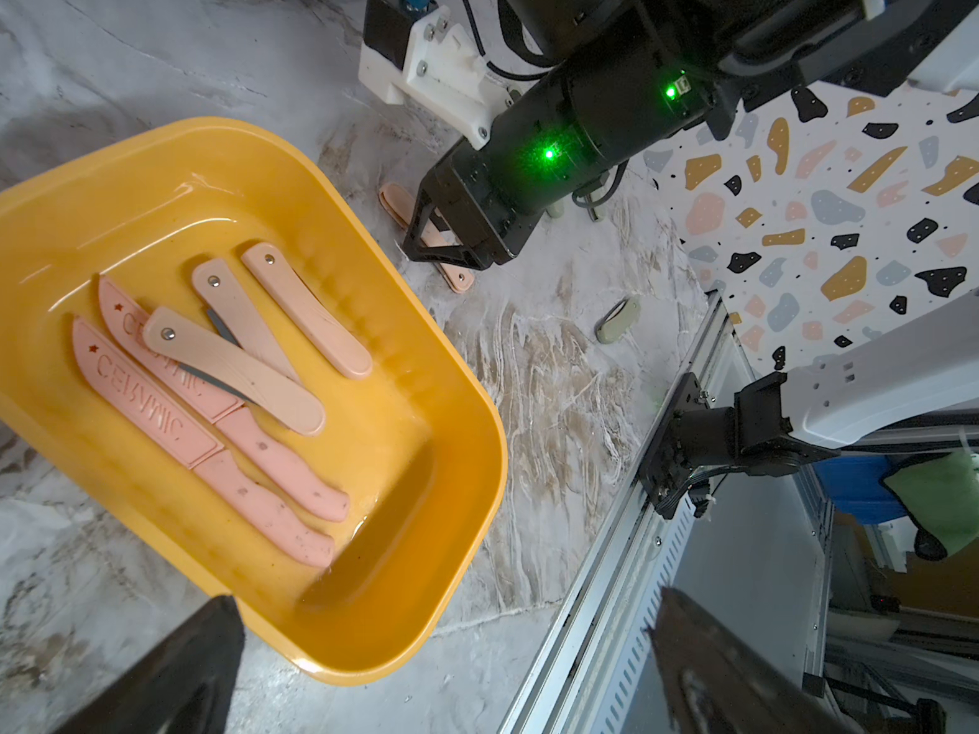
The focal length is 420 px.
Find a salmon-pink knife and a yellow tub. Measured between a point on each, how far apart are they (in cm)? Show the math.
Salmon-pink knife: at (207, 398), depth ≈ 22.1 cm
Yellow tub: at (199, 188), depth ≈ 21.8 cm
Difference across the image ≈ 10.3 cm
Depth difference = 22.1 - 21.8 = 0.3 cm
Distance = √(difference across the image² + depth difference²) = √(10.3² + 0.3²) = 10.3 cm
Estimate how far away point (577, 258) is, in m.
0.470
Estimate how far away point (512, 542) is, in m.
0.342
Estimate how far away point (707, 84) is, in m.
0.174
